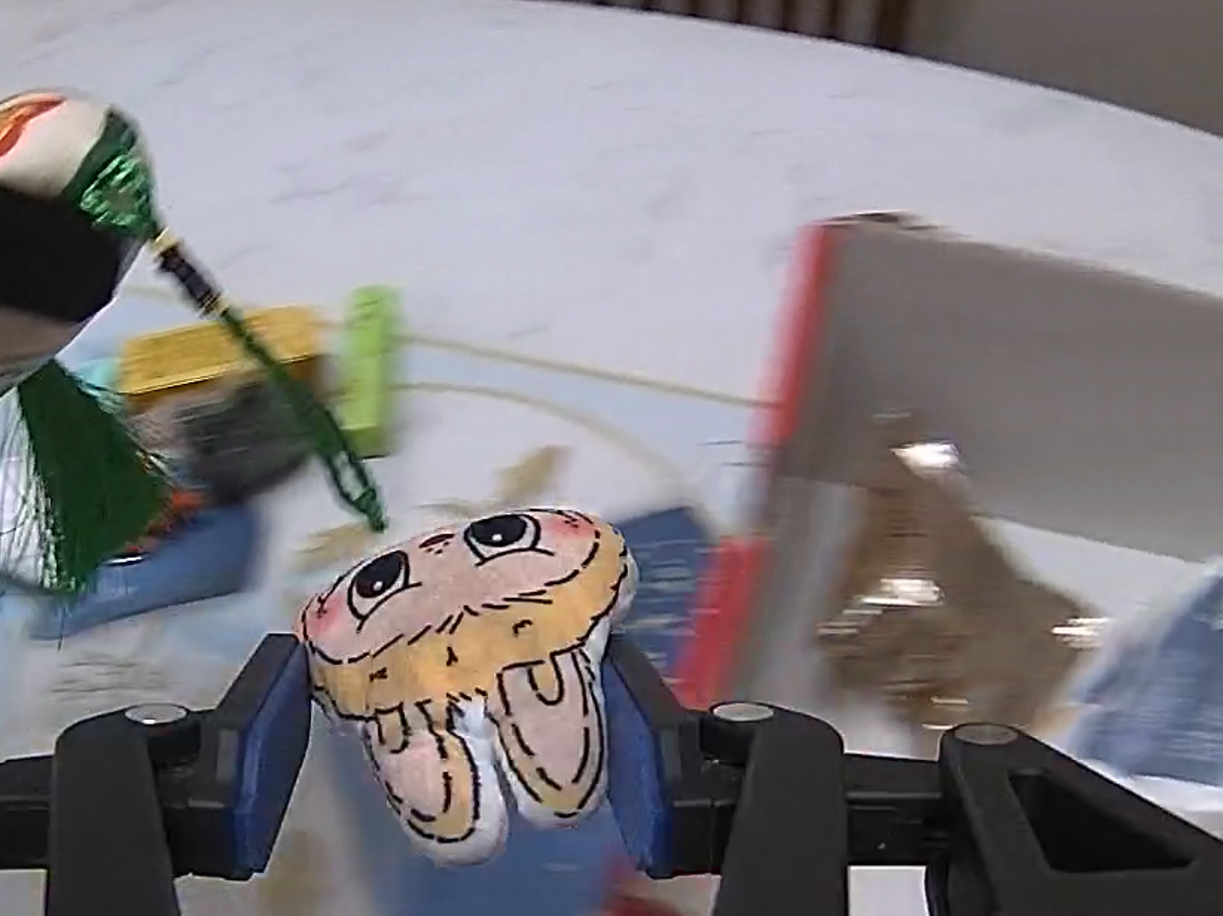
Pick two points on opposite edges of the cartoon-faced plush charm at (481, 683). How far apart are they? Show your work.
Physical size ≈ 3.2 cm
Edge pixels: (361, 737), (611, 626)
Size in pixels = √((611 - 361)² + (737 - 626)²) = 274 px
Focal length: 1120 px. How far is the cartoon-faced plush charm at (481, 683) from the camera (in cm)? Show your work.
Distance from the camera = focal length · physical size / size in pixels = 1120 · 3.2 / 274 = 13.1 cm
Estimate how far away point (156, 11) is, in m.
0.718
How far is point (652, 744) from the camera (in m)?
0.100
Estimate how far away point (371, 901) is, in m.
0.292
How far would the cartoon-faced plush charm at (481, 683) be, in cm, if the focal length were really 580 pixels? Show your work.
Distance from the camera = focal length · physical size / size in pixels = 580 · 3.2 / 274 = 6.8 cm
